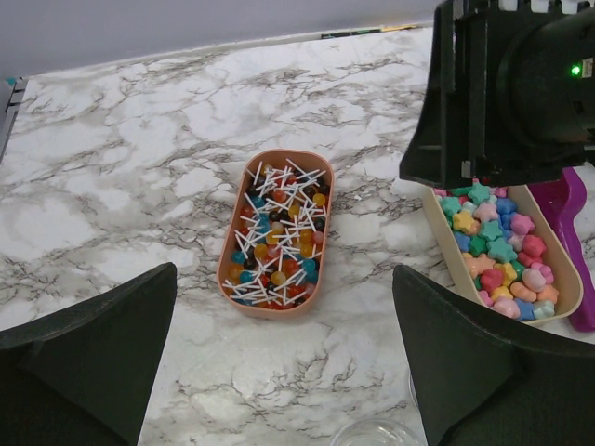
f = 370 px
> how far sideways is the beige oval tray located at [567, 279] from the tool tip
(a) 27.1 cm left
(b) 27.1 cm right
b
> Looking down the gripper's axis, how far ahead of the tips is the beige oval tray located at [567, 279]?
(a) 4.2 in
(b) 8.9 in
a
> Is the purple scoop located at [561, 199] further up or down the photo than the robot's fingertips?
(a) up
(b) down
a
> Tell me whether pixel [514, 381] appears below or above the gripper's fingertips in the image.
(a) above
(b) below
b
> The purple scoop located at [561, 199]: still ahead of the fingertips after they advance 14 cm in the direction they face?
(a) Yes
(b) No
a
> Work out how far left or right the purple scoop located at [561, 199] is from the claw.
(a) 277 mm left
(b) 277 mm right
b
